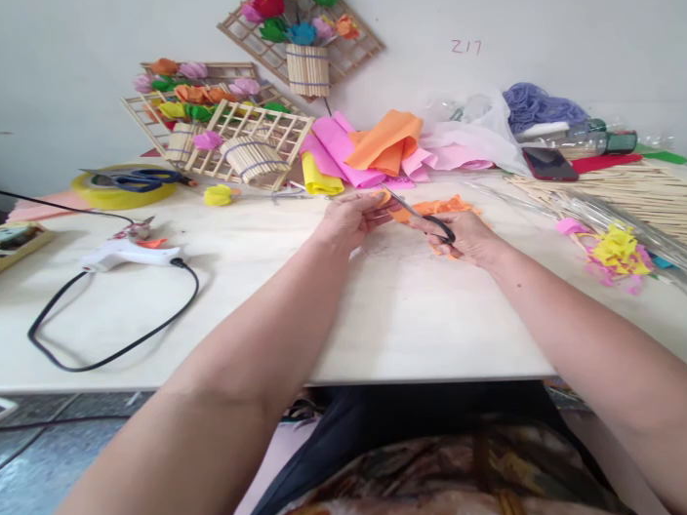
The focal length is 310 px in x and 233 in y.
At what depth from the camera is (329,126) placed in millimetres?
614

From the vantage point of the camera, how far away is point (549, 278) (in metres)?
0.26

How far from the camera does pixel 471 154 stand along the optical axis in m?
0.53

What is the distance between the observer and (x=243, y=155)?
516 mm

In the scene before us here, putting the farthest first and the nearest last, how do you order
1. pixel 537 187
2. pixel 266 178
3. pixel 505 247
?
pixel 266 178
pixel 537 187
pixel 505 247

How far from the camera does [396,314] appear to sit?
12.86 inches

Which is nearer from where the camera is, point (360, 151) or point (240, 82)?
point (360, 151)

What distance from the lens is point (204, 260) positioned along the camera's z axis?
1.421ft

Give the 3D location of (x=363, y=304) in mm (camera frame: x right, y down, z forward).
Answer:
(23, 65, 343)

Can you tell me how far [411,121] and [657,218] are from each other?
0.49 meters

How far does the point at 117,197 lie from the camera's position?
573 mm

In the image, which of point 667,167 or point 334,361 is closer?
point 334,361

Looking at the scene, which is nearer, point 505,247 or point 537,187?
point 505,247

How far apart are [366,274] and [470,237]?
136 millimetres

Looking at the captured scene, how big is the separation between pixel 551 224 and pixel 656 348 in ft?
0.89

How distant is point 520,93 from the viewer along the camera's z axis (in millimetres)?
512

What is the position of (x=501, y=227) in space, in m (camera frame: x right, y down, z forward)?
(0.230, -0.055, 0.412)

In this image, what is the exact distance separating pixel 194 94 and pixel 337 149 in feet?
0.94

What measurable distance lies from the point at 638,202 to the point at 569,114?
0.993ft

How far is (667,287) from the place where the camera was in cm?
29.2

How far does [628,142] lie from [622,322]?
0.56m

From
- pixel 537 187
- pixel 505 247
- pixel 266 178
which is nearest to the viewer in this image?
pixel 505 247

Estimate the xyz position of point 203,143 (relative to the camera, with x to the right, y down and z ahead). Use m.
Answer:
(-0.235, -0.261, 0.545)
